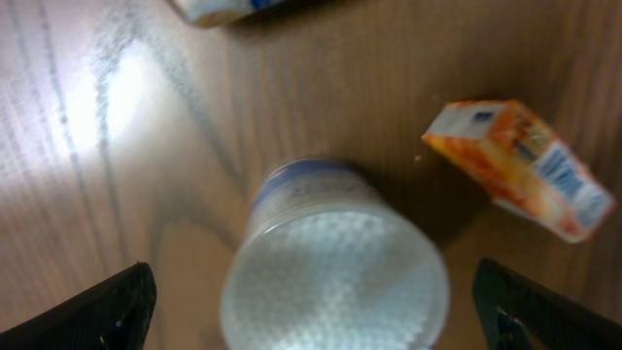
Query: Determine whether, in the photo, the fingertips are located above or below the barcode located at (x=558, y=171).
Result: Below.
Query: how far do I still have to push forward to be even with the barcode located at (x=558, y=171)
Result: ~5.1 cm.
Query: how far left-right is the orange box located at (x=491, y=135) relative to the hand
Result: 7.5 cm to the right.
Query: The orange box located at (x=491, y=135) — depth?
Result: ~12.8 cm.
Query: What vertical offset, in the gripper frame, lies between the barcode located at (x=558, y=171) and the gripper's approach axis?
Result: 1.7 cm up.
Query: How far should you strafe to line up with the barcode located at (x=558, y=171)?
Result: 10.7 cm to the right.
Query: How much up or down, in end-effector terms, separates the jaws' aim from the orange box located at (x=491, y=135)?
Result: 3.2 cm up.
